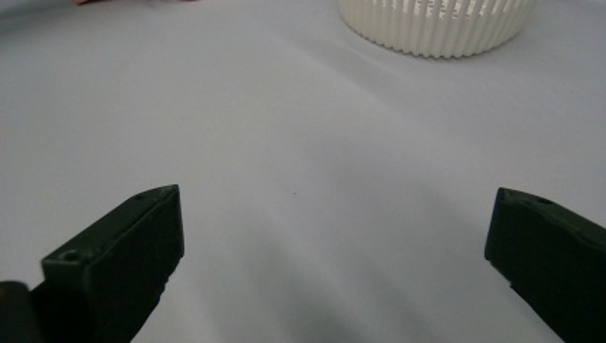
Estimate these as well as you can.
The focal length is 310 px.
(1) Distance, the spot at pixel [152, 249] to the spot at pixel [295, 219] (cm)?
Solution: It comes to 9 centimetres.
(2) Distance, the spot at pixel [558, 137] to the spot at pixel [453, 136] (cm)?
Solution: It comes to 5 centimetres.
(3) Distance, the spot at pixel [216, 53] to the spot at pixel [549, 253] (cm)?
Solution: It comes to 26 centimetres.
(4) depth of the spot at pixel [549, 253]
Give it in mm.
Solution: 72 millimetres, roughly.
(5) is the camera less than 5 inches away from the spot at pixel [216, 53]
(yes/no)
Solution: no
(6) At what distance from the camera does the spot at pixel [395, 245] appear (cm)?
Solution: Maybe 14 centimetres.
